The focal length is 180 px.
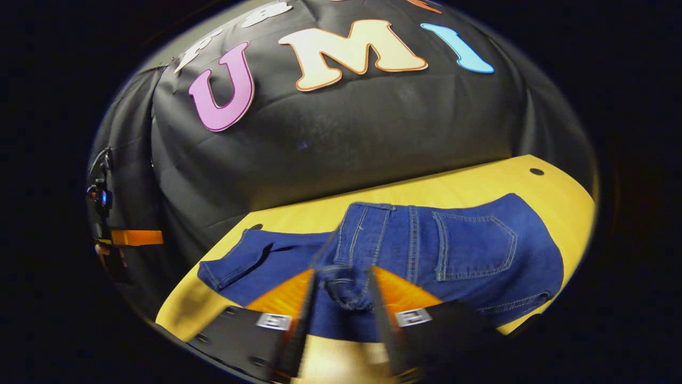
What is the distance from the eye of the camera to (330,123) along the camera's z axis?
1.299ft

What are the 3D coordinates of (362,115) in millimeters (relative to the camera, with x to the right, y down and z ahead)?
(51, -226, 377)

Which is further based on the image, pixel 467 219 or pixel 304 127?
pixel 304 127

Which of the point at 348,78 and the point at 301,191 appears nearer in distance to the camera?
the point at 348,78

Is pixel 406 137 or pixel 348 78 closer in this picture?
pixel 348 78

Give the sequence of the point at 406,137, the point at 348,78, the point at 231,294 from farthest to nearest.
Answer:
the point at 406,137
the point at 348,78
the point at 231,294

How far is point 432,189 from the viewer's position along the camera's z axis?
0.398 m

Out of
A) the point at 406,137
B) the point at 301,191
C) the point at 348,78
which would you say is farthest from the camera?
the point at 301,191

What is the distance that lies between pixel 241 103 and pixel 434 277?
1.993 feet

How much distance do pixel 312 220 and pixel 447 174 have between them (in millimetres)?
422

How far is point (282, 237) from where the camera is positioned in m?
0.351

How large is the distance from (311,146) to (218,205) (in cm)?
49.4

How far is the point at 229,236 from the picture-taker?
1.526 ft

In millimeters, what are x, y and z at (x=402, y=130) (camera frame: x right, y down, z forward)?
(156, -189, 389)

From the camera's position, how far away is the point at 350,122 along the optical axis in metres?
0.390

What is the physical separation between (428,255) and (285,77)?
523 mm

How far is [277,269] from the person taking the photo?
26.4 centimetres

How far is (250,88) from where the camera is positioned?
0.335 metres

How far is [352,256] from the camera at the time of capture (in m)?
0.228

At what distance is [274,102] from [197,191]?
0.534 m

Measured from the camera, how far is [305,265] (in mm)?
259

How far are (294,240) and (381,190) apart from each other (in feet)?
0.912

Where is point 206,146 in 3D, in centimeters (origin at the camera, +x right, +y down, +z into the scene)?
(-48.2, -20.0, 43.9)
